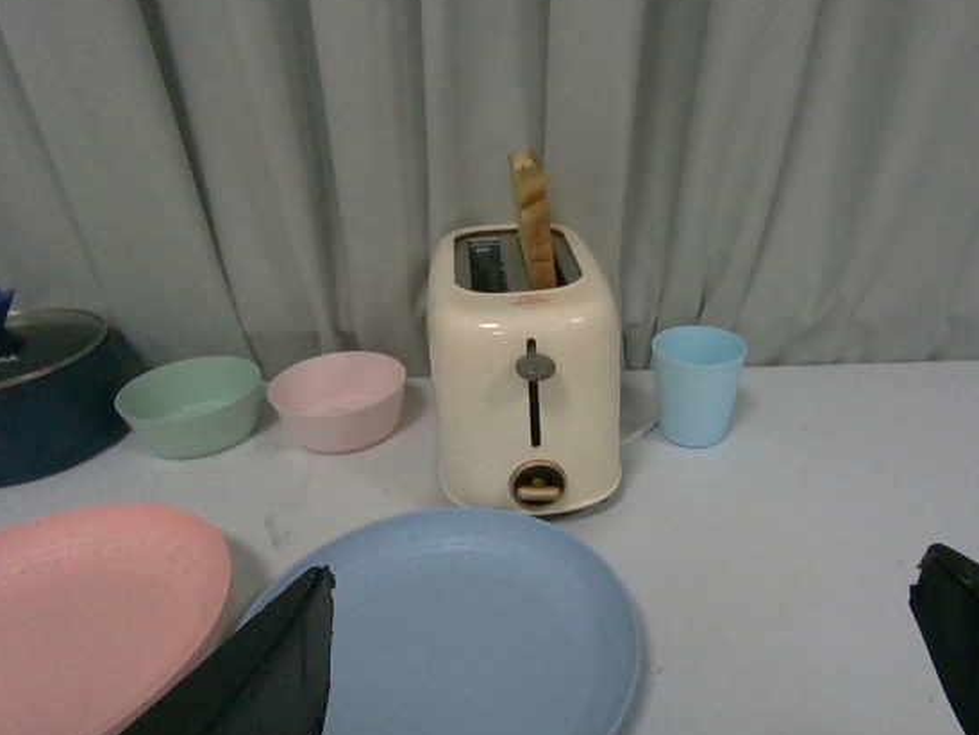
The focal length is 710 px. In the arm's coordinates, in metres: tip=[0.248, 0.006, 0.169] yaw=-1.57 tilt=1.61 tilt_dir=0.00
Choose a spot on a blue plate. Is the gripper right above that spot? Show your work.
Blue plate: at (445, 664)
Going straight down, the gripper lands: below the image
Error right in the image ≈ -0.068 m
Error up in the image ≈ 0.212 m
Image right, in the arm's axes = (cos(yaw), sin(yaw)) = (cos(-1.57), sin(-1.57)) = (0.001, -1.000)
Image up, in the arm's axes = (-sin(yaw), cos(yaw)) = (1.000, 0.001)
Move = error right × image right + error up × image up = -0.068 × (0.001, -1.000) + 0.212 × (1.000, 0.001) = (0.212, 0.068) m
Target = tip + move = (0.248, 0.006) + (0.212, 0.068) = (0.460, 0.074) m
Distance to move = √(0.212² + 0.068²) = 0.223 m
Lined up (within 0.02 m)? 0.223 ≥ 0.02, so no
